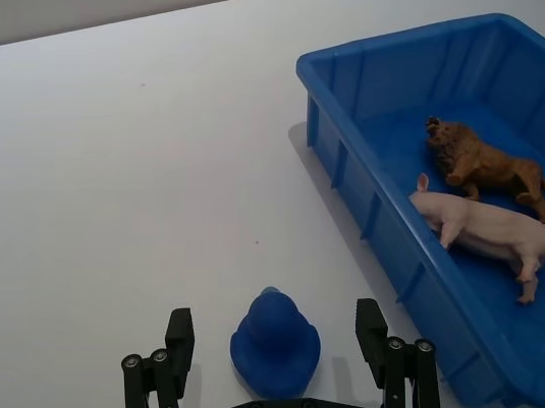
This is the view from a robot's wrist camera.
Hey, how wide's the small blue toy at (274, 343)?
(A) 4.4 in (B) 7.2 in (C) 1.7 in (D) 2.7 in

(C) 1.7 in

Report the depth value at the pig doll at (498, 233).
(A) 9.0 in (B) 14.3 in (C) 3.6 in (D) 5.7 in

(A) 9.0 in

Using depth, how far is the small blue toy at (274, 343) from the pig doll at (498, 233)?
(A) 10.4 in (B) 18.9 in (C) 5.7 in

(C) 5.7 in

